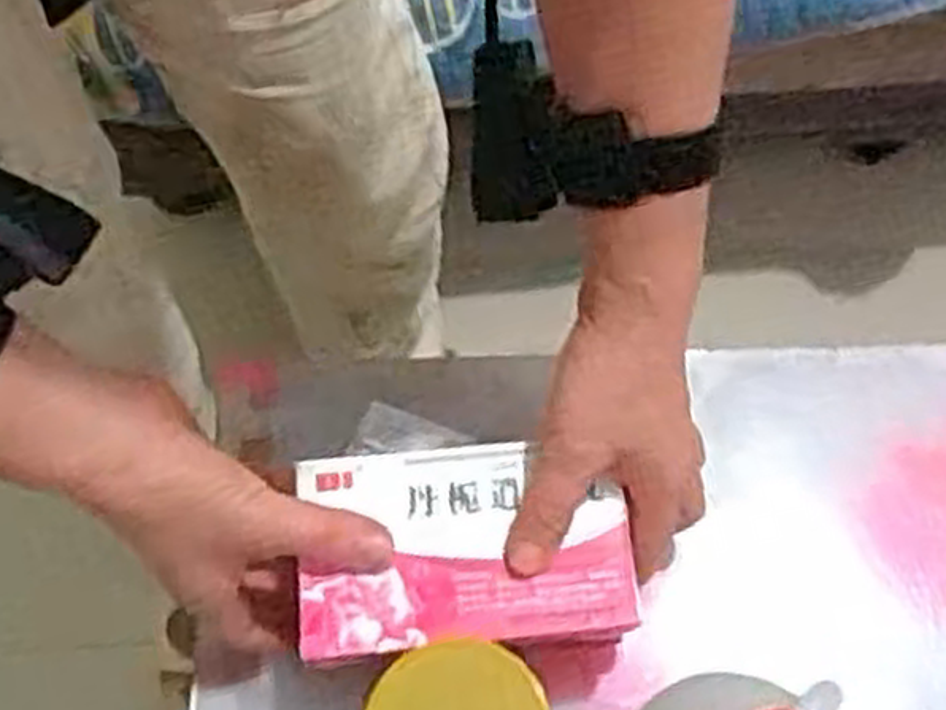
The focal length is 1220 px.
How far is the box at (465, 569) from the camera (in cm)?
50.4
